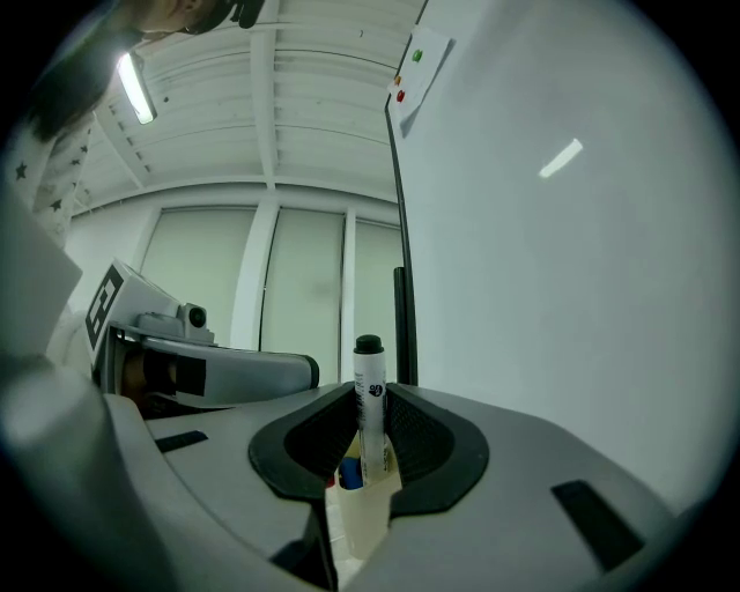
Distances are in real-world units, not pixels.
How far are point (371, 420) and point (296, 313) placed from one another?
5.130ft

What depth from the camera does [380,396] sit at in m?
0.088

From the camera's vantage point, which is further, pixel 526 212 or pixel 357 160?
pixel 357 160

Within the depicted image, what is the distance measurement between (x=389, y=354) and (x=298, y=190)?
1.911 meters

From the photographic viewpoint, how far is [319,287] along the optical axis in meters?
1.597

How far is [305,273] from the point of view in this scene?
1.583 metres

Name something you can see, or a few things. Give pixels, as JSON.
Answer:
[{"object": "blue-tipped pen", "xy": [350, 472]}, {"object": "black cap", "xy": [368, 345]}, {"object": "cream marker holder", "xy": [360, 516]}]

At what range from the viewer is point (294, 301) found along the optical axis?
150.8cm

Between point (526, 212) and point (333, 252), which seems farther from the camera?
point (333, 252)

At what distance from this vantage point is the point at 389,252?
191.0cm

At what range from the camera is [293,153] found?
1.258 meters

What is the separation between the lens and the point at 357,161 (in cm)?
140.0

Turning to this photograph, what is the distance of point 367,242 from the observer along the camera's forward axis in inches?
73.13

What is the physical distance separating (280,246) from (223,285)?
643mm

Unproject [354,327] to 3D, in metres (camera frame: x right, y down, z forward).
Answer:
(-0.161, 0.321, 1.649)

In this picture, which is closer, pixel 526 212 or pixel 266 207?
pixel 526 212

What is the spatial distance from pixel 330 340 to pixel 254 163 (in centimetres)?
187.1

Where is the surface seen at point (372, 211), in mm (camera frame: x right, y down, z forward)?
(18, -888, 1755)
